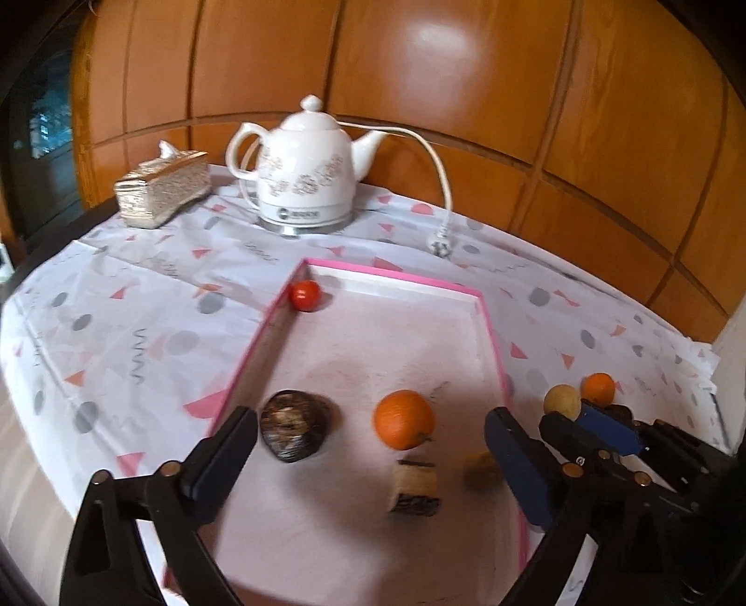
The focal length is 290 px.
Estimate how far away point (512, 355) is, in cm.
27.0
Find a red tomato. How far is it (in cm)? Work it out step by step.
Position in the image: (304, 293)
Edges: (306, 280), (306, 311)
Apparent span = 311 − 280 = 31 px
Real span ≈ 2.8 cm
Depth = focal length × real span ÷ apparent span = 290 × 2.8 ÷ 31 = 26.2 cm
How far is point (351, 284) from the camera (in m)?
0.294
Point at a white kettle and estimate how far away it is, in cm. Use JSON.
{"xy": [309, 165], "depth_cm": 31.9}
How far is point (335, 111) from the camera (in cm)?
41.0
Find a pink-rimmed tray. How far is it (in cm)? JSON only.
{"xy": [307, 531], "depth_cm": 13.2}
